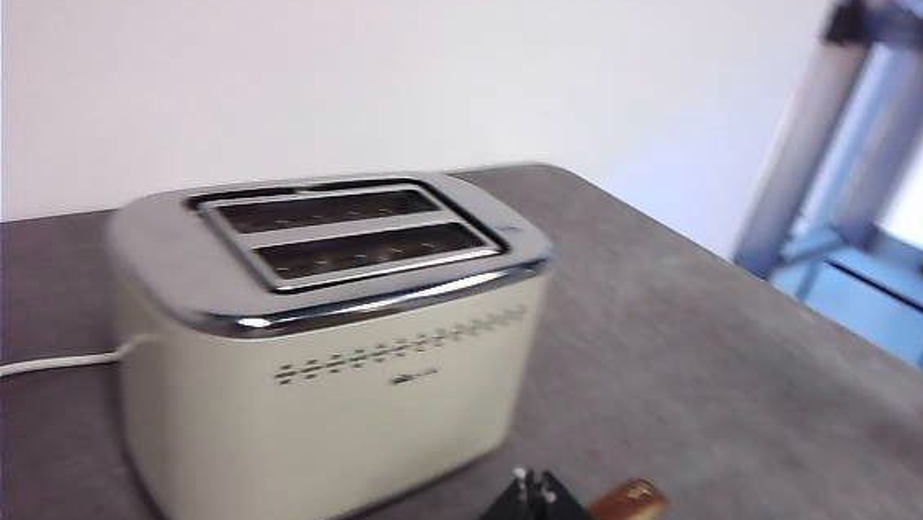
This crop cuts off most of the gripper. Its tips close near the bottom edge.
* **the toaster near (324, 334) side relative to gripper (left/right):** Left.
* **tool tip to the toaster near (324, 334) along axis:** 24.3cm.
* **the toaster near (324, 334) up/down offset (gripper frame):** 5.5cm down.
